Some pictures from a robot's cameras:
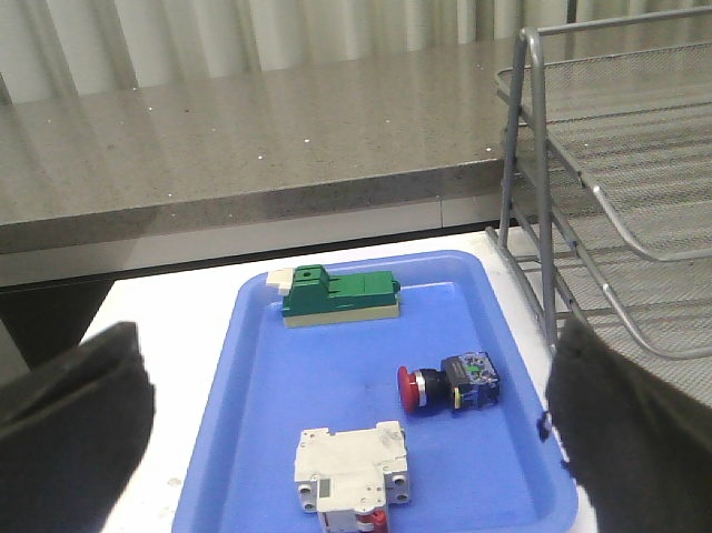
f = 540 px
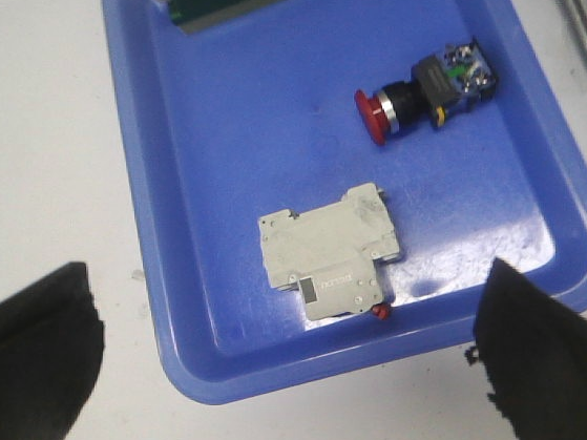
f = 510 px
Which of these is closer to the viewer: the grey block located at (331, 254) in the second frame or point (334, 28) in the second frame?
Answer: the grey block located at (331, 254) in the second frame
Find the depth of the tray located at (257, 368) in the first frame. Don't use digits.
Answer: fifty-one centimetres
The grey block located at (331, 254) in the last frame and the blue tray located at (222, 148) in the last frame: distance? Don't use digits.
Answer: twelve centimetres
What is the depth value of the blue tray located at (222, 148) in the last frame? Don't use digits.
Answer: thirty-six centimetres
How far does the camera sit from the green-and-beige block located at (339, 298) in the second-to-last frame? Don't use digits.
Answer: fifty-four centimetres
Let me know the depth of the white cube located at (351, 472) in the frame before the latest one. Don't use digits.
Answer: thirty-six centimetres
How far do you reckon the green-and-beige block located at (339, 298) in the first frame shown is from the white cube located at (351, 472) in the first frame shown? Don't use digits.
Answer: twenty centimetres
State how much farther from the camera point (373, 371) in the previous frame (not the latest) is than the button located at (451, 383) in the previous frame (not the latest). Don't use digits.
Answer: six centimetres
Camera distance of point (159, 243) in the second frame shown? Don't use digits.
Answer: thirty-three centimetres
